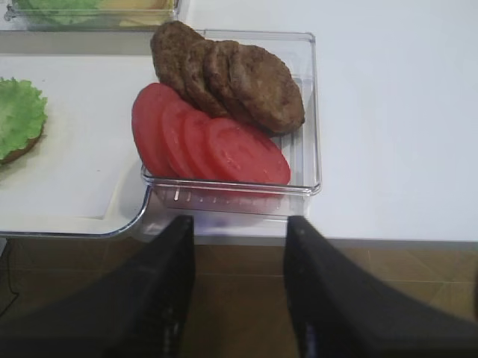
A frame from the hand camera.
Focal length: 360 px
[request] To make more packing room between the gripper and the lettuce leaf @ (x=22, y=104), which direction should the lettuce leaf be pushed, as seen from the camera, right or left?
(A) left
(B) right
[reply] A
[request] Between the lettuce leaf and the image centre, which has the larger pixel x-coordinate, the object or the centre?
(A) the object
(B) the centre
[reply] B
